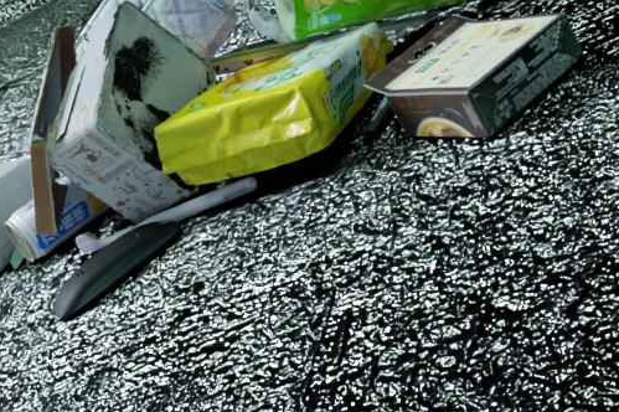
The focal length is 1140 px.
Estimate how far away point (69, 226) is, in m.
1.135
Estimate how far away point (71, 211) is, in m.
1.198
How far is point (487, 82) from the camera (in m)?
0.869
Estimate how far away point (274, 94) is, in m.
1.006
